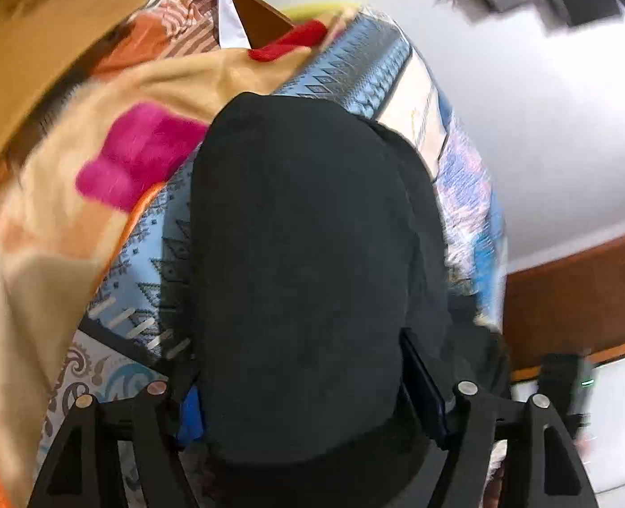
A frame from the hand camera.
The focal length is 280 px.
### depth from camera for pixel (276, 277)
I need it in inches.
3.8

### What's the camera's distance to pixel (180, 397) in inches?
2.9

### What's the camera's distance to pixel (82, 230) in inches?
4.7

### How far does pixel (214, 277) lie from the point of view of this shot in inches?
3.9

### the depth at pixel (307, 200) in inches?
4.3

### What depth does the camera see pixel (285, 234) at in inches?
4.0

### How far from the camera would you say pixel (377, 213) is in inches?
4.7

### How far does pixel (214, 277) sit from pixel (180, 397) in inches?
1.8

